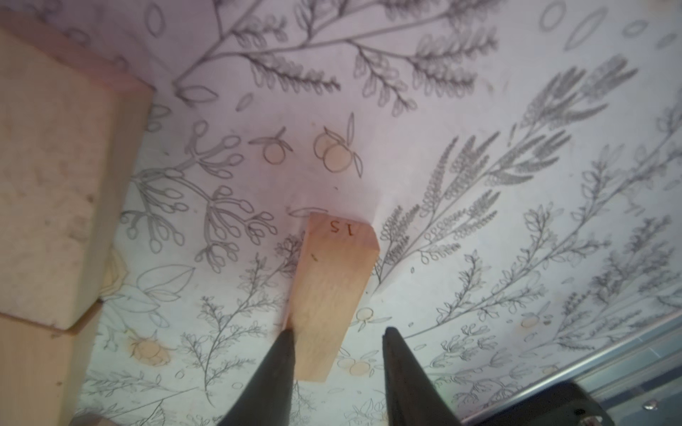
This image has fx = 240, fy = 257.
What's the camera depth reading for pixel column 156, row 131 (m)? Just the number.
0.073

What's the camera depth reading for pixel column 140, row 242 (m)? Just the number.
0.090

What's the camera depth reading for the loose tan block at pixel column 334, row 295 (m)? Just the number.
0.087

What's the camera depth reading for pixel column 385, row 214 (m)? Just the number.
0.092

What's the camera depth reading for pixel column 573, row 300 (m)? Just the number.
0.124

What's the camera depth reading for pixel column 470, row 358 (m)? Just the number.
0.141

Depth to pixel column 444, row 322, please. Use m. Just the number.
0.125

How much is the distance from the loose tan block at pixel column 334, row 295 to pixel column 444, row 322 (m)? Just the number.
0.073

